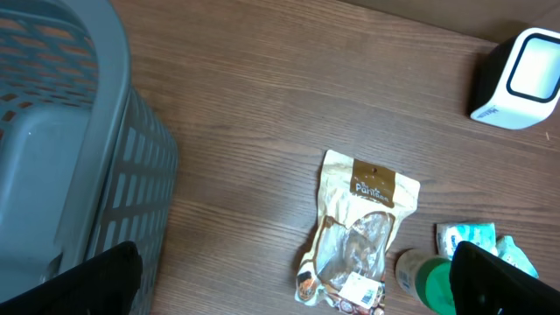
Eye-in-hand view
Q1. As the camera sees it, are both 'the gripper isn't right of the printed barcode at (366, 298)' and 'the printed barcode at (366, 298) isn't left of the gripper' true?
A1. Yes

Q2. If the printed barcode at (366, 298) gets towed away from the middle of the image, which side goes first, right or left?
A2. Right

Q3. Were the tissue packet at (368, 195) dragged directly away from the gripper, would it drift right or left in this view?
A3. Right

